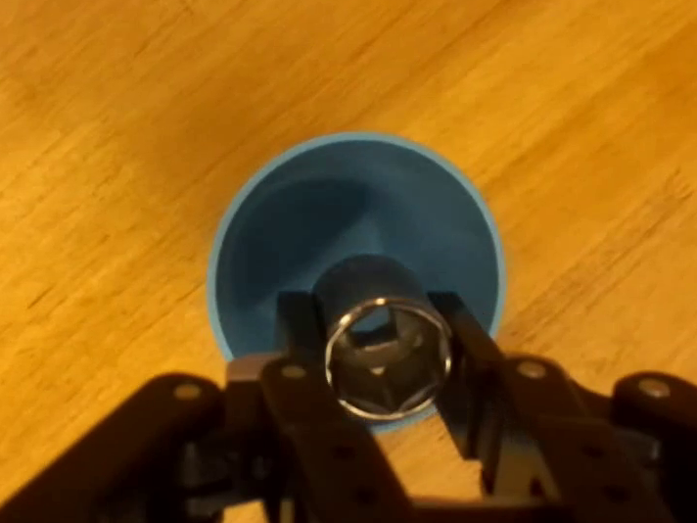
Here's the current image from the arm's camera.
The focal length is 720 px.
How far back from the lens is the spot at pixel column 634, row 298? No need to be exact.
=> 283 millimetres
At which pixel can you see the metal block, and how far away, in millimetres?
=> column 390, row 376, 158 millimetres
